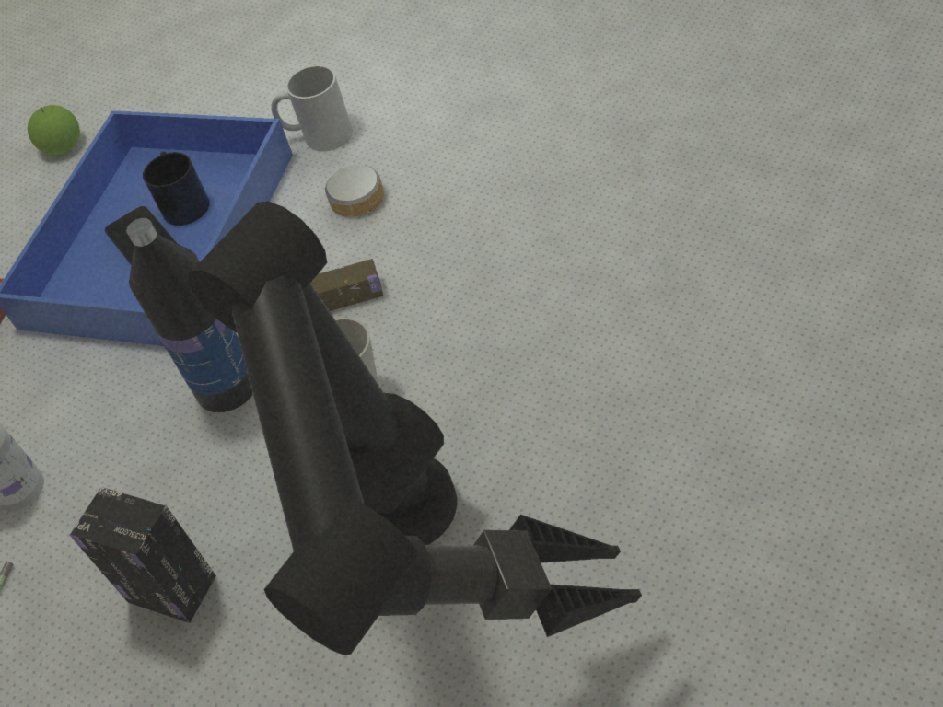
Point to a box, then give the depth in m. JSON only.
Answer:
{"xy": [144, 553], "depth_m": 1.280}

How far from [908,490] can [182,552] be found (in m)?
0.829

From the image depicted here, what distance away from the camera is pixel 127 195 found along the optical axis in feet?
6.213

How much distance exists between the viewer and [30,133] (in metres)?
1.948

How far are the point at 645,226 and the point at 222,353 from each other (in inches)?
24.06

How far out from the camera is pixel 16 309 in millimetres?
1705

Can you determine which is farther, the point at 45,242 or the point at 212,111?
the point at 212,111

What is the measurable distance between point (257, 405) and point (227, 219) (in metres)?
0.676

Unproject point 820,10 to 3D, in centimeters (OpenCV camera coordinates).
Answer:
(55.9, -54.9, 189.2)

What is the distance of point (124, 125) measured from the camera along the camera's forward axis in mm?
1930

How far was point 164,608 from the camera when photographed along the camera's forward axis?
1.386 metres

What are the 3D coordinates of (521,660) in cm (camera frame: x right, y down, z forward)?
(5.5, 33.7, 129.6)

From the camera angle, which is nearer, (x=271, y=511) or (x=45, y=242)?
(x=271, y=511)

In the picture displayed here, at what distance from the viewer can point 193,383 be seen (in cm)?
154.1

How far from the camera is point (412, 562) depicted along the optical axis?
1043 mm

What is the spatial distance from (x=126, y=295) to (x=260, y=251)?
0.692 meters

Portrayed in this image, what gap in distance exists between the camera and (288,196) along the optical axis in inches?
72.11

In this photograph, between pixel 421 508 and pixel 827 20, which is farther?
pixel 827 20
